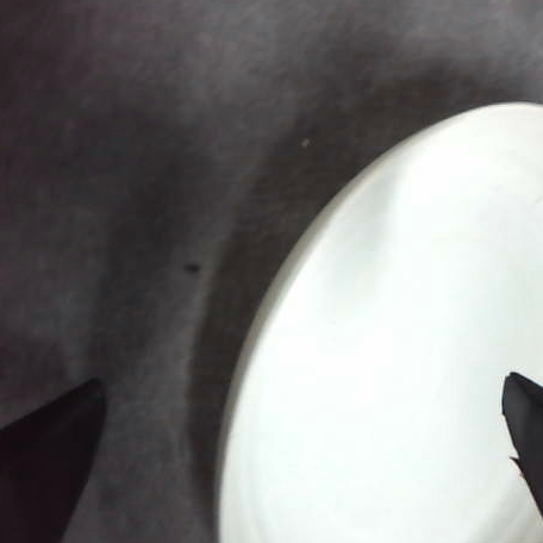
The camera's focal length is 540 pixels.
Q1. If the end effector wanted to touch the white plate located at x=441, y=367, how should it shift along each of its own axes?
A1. right by 1.9 inches, down by 1.4 inches, forward by 2.7 inches

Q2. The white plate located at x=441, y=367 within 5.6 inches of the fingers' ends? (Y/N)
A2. Y

